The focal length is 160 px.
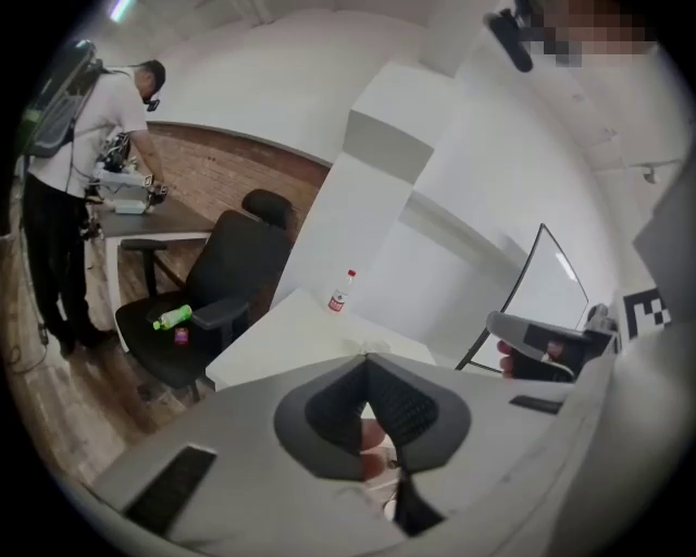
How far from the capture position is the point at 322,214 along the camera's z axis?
2.489 feet

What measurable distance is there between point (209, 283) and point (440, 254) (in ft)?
4.456

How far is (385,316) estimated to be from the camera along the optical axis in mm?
1033

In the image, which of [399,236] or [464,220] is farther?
[399,236]

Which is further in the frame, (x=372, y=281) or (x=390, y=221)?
(x=372, y=281)

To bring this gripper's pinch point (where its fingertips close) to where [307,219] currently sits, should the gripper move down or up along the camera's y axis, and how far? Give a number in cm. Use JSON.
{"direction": "up", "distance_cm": 33.2}

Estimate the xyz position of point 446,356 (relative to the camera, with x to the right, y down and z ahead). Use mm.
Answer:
(720, 622, 1087)

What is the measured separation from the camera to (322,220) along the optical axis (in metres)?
0.763

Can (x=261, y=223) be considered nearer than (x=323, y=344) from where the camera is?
No

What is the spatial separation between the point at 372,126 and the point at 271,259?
0.803m

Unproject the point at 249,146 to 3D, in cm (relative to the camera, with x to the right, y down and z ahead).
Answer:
(-71.3, -89.8, 85.1)

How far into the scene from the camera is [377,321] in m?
1.043

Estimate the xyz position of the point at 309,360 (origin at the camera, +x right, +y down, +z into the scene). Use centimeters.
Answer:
(-12.1, 23.9, 42.2)

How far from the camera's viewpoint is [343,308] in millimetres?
821

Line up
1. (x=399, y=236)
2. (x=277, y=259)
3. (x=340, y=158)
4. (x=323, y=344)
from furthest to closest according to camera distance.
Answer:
(x=399, y=236), (x=277, y=259), (x=340, y=158), (x=323, y=344)

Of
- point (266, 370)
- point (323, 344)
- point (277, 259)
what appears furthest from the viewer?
point (277, 259)

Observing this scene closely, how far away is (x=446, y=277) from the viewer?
96.4 centimetres

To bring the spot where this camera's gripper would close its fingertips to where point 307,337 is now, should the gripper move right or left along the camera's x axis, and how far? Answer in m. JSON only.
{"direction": "left", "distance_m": 0.155}

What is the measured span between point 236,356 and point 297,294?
426mm

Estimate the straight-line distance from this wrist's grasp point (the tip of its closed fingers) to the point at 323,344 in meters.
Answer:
0.452

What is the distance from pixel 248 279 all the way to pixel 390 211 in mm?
796

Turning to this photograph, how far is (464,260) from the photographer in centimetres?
93.5

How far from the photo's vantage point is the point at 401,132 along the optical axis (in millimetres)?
522

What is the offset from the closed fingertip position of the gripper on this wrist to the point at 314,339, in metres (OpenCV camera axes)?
(-0.132, 0.159, 0.403)

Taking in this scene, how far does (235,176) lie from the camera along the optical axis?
2.965 ft

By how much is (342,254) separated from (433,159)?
2.223ft

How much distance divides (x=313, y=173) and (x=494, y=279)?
139.4cm
